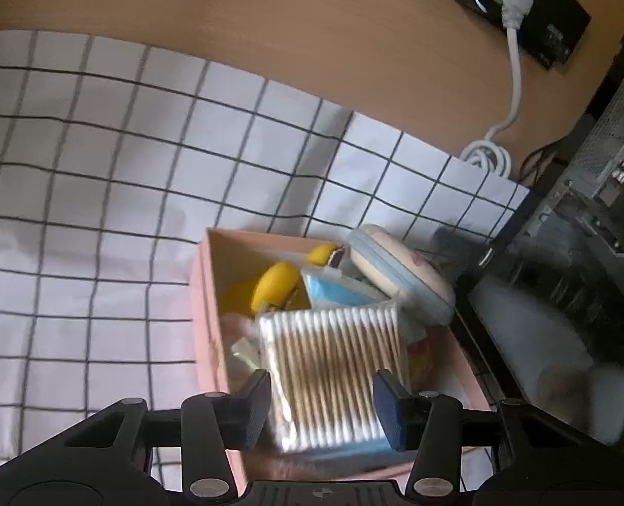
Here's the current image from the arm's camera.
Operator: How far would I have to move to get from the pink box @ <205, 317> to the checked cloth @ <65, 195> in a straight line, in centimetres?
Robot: 14.5
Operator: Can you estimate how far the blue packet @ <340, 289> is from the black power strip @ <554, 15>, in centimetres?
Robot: 33.7
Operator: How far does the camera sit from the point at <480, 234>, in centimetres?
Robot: 38.4
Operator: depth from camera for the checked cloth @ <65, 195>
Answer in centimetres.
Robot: 24.2
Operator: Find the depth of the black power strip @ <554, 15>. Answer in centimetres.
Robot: 25.8
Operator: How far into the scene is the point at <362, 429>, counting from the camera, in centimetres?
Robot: 19.0
